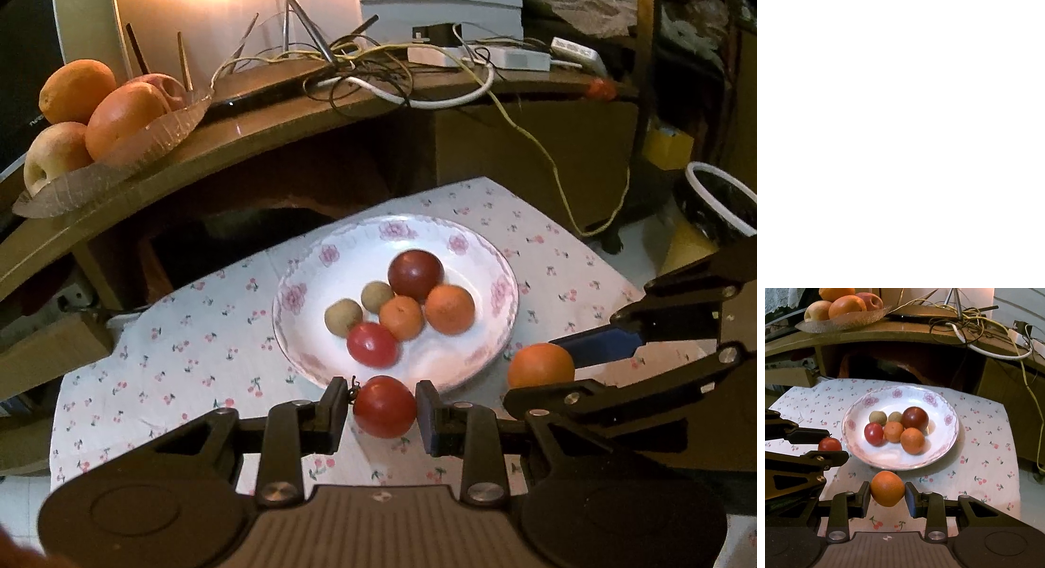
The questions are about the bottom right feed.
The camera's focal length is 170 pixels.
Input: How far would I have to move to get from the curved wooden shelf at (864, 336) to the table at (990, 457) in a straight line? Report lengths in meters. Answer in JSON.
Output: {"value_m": 0.328}
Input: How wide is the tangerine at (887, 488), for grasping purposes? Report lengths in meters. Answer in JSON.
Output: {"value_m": 0.029}
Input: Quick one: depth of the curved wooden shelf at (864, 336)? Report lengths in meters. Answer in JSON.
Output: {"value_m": 0.297}
